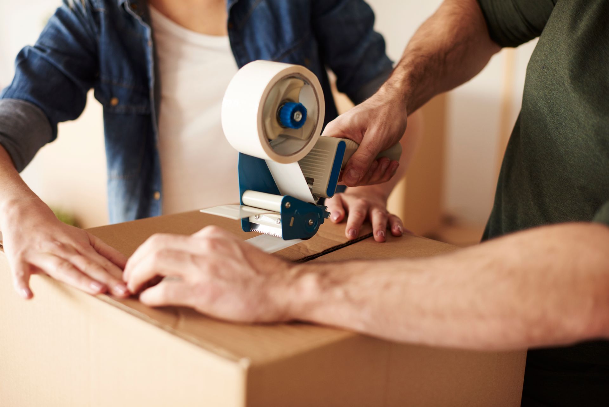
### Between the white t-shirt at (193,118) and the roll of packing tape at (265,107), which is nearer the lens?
the roll of packing tape

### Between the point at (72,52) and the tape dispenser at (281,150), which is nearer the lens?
the tape dispenser at (281,150)

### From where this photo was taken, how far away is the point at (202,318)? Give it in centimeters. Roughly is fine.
69 cm

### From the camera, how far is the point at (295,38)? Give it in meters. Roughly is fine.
1.25 m

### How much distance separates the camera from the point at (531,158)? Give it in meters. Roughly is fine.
0.94 m

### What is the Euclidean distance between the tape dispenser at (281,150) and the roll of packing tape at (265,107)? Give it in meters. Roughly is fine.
0.05 m

